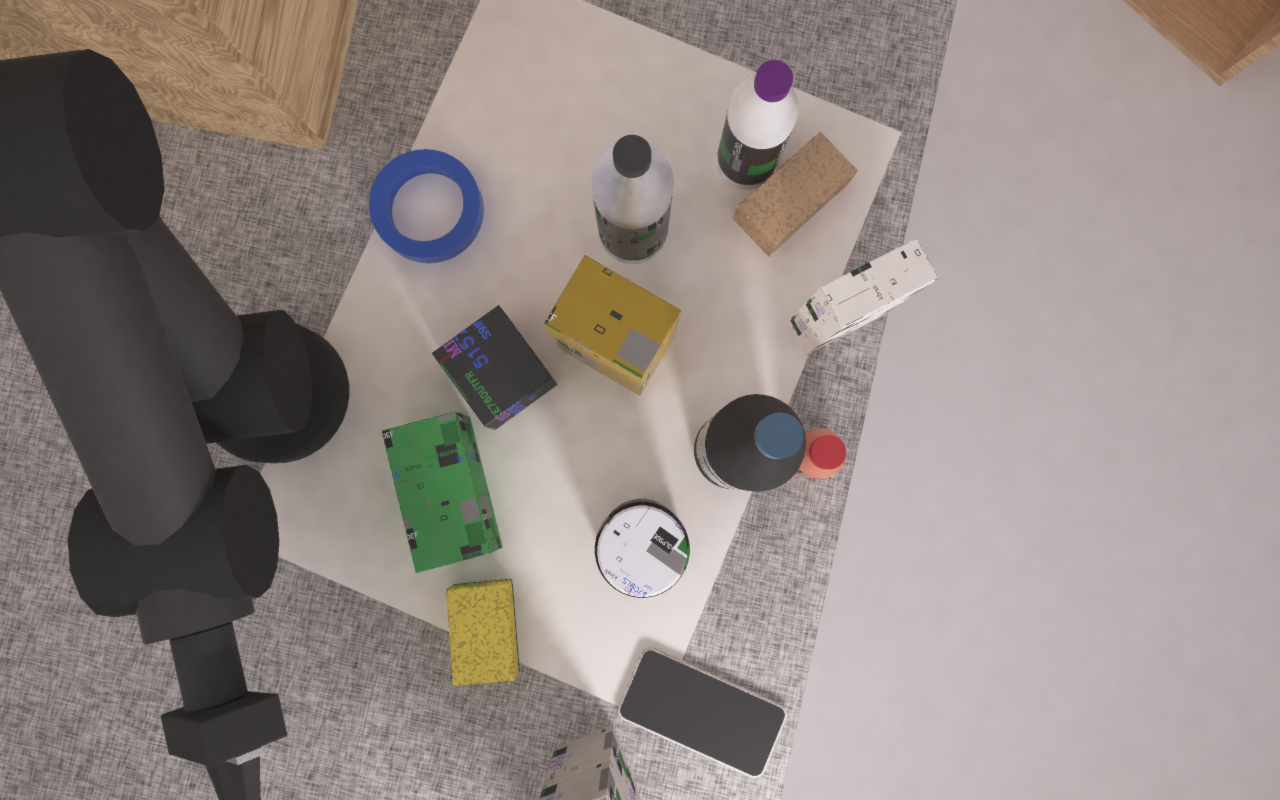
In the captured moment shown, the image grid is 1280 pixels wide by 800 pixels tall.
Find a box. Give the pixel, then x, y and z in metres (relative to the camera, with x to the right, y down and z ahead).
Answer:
[612, 325], at (-0.023, -0.061, 0.748)

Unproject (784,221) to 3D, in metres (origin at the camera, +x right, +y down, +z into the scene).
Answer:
(0.138, -0.171, 0.869)

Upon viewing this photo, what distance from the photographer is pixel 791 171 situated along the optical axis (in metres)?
0.87

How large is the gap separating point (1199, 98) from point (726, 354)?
1.34m

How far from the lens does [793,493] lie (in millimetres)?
889

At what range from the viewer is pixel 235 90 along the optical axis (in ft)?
2.59

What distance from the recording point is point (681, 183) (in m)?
0.92

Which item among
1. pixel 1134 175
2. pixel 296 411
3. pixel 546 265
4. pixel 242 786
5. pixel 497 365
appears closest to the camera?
pixel 242 786

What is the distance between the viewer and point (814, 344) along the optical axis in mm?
846

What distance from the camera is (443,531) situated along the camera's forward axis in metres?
0.81

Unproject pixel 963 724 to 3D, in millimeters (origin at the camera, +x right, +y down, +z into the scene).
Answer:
(565, 567, 1587)

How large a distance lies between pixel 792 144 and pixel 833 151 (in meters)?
0.06

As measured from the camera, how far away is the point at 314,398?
0.86 metres

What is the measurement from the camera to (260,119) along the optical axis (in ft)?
2.81

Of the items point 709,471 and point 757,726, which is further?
point 757,726

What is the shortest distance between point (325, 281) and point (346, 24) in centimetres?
26.0

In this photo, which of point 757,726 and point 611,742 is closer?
point 611,742

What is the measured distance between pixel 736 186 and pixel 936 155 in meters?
0.92
